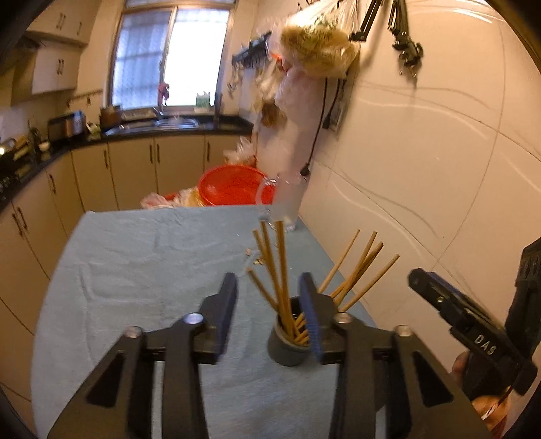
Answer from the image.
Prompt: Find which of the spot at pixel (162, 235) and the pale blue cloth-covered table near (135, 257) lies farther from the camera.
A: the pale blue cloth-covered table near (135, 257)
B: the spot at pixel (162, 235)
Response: B

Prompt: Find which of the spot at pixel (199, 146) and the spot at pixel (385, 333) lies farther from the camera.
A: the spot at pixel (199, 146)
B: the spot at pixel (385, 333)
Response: A

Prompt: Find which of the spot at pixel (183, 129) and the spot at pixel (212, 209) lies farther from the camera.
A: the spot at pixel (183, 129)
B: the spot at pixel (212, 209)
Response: A

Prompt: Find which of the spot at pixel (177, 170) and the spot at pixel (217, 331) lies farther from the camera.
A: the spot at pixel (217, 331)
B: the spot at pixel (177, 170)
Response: B

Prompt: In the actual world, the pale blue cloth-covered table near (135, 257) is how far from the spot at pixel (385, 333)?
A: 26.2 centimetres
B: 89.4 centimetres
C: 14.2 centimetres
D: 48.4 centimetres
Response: D

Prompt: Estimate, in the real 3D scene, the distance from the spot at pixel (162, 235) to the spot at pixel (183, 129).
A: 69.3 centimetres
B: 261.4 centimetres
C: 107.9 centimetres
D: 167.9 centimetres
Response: C

